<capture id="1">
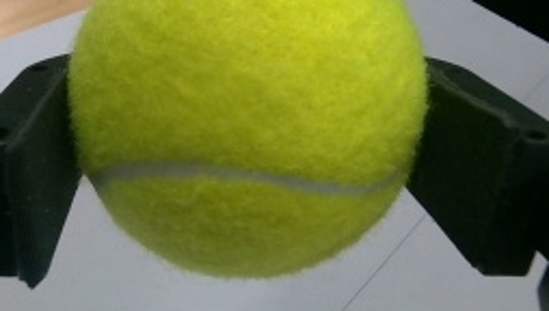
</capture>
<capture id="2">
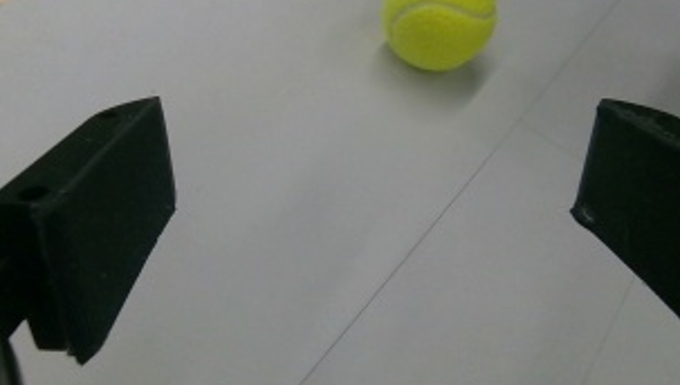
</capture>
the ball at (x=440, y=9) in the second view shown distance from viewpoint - 25.3 cm.
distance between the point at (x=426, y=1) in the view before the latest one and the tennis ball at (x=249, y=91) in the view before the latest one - 49.7 cm.
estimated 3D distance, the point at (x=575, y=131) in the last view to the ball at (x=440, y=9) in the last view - 11.3 cm.
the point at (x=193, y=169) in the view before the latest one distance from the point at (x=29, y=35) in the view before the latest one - 32.5 cm.
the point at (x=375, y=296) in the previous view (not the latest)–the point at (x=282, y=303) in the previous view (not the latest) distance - 5.5 cm.
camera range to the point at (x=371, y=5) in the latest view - 33.4 cm.
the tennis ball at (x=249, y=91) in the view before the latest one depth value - 7.3 cm.
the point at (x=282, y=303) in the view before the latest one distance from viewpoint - 25.5 cm.
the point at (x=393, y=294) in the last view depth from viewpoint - 22.3 cm.
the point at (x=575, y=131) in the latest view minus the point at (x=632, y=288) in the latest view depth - 5.2 cm.
